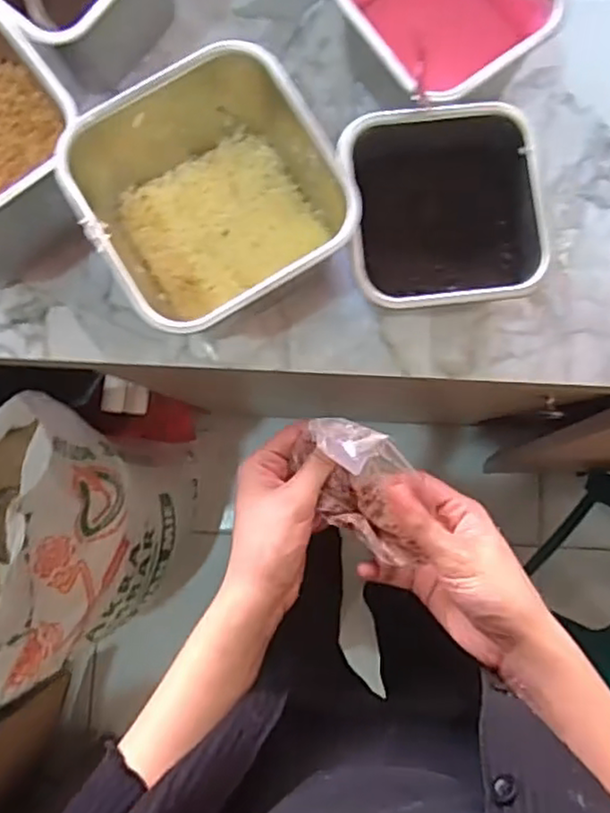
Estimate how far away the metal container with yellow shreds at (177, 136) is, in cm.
42.7
